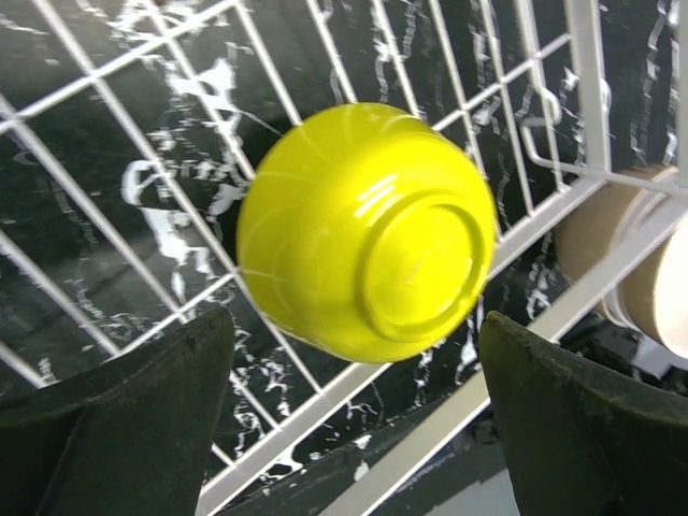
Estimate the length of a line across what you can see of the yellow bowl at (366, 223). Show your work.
Physical size ≈ 10.3 cm
Opposite edges: (256, 177), (481, 290)
Size in the image = √((481 − 256)² + (290 − 177)²) = 252 px
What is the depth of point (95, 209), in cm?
19.7
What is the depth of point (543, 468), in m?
0.10
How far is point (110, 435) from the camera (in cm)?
7.6
